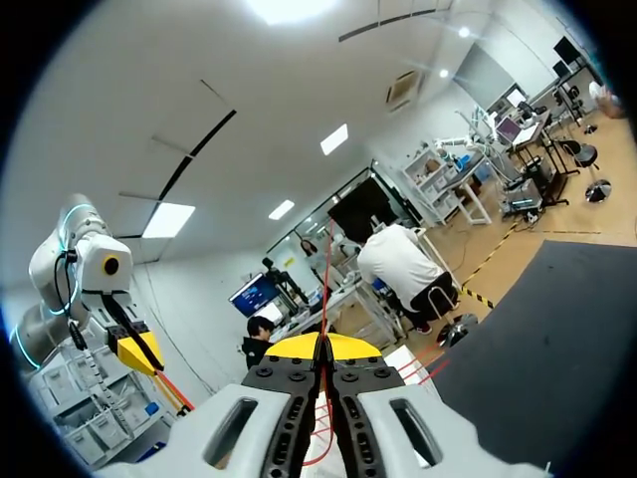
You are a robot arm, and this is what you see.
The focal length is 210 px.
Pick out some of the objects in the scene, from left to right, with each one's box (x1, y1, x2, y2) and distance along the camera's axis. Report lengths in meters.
- ceiling light panel: [142, 203, 195, 238], 2.009 m
- computer monitor: [229, 274, 280, 318], 2.434 m
- ceiling light panel: [269, 199, 295, 220], 4.759 m
- ceiling light panel: [320, 123, 348, 155], 3.431 m

